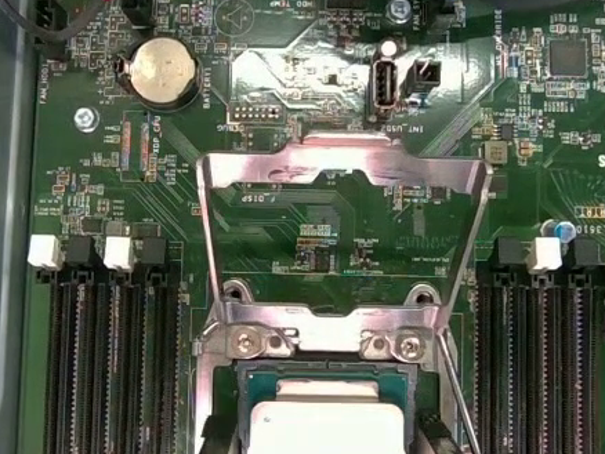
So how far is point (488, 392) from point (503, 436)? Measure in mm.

Looks like 13 millimetres.

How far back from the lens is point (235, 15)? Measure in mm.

Roughly 166 millimetres from the viewpoint.

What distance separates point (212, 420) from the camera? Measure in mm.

Point (212, 420) sits about 149 millimetres away.

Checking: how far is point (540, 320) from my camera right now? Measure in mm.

Its depth is about 158 millimetres.

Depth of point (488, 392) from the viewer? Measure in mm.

The depth is 159 millimetres.

